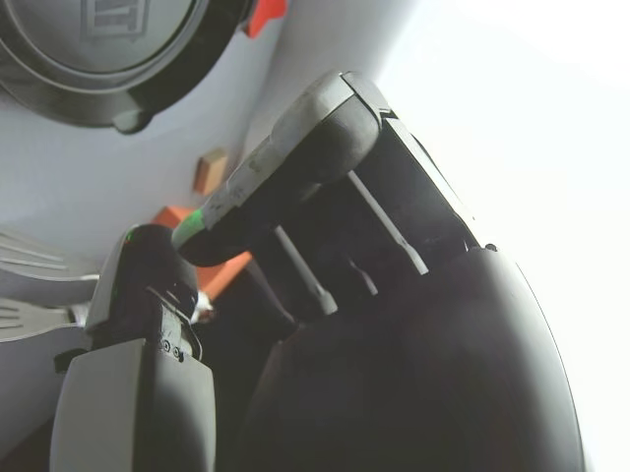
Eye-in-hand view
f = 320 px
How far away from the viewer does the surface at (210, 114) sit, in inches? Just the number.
12.5

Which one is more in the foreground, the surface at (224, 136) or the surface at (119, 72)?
surface at (119, 72)

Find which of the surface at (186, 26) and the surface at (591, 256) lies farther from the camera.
surface at (591, 256)

